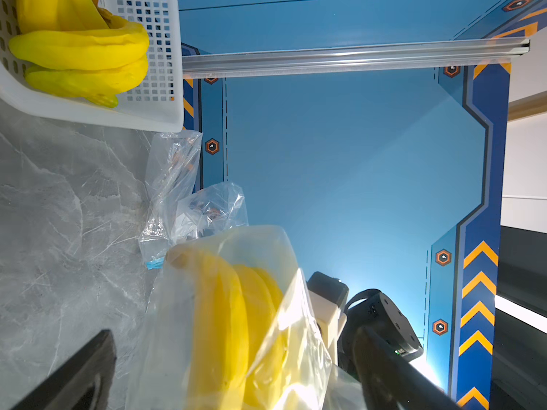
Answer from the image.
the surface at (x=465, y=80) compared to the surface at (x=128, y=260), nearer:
the surface at (x=128, y=260)
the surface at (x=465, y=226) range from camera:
31 inches
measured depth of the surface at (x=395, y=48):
28 inches
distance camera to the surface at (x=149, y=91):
16 inches
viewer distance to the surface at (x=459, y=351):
33 inches
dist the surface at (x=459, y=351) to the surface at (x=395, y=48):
33 inches
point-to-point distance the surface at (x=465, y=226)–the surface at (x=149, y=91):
35 inches
